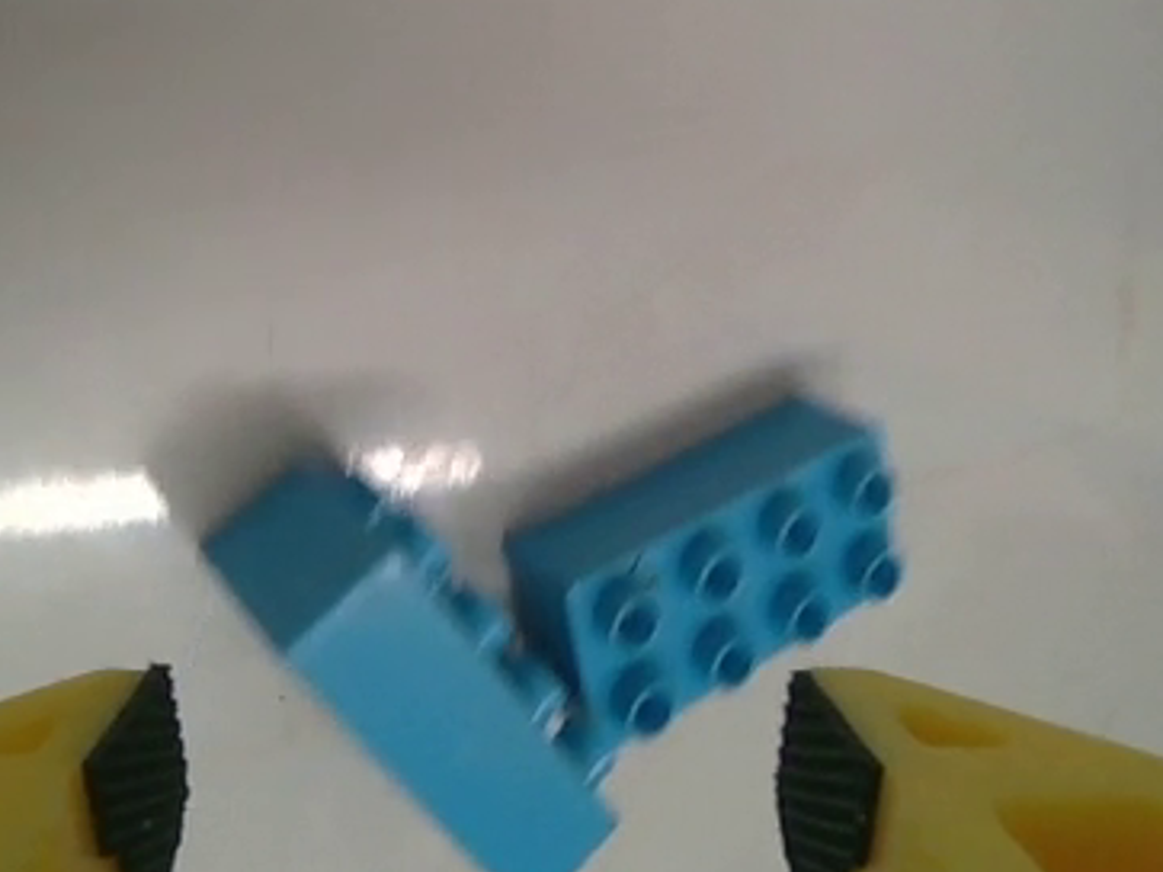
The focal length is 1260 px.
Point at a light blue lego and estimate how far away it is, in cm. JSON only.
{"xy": [421, 662], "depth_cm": 15.7}
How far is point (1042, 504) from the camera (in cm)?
26.5
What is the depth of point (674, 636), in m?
0.193
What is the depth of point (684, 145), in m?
0.199
